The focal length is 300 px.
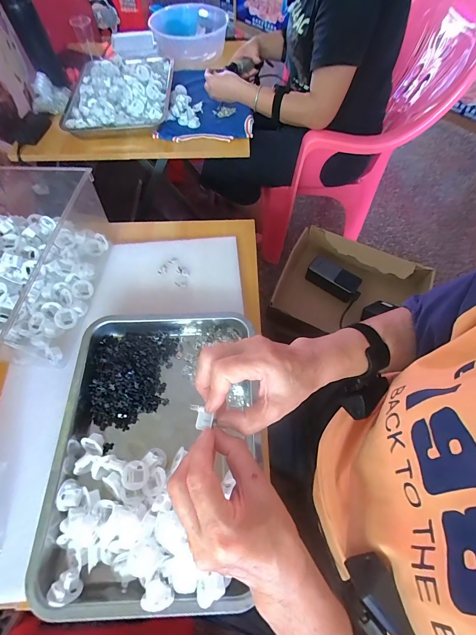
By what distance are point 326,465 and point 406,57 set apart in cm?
127.8

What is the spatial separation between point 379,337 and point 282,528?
247 mm

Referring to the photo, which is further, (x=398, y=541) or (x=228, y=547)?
(x=398, y=541)

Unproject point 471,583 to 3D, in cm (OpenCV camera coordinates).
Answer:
(15.2, 17.3, 19.3)

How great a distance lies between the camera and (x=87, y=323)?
527 mm

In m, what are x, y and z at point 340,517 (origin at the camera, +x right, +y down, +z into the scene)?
(0.126, 0.244, 0.364)

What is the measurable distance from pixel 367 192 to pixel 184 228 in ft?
2.460

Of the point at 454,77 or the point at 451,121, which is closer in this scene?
the point at 454,77

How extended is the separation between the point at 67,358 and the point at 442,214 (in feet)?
5.237

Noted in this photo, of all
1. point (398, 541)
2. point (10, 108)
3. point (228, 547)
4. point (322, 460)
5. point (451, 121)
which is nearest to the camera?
point (228, 547)

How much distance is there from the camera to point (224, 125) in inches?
33.31

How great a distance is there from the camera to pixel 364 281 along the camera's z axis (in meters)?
0.807

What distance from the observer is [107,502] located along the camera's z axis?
0.381 m

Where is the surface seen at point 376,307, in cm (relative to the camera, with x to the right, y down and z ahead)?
(34.1, -2.4, 73.0)

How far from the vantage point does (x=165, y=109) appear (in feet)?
2.583

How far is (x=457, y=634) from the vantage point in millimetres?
195

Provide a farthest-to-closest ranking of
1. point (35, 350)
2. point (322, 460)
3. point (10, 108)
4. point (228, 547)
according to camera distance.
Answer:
1. point (10, 108)
2. point (35, 350)
3. point (322, 460)
4. point (228, 547)

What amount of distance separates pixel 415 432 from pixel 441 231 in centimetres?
137.5

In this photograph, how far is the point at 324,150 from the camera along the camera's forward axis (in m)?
0.824

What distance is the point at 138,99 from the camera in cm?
78.0

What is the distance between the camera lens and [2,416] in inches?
17.79

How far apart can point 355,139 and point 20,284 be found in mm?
863

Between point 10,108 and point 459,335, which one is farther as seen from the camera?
point 10,108
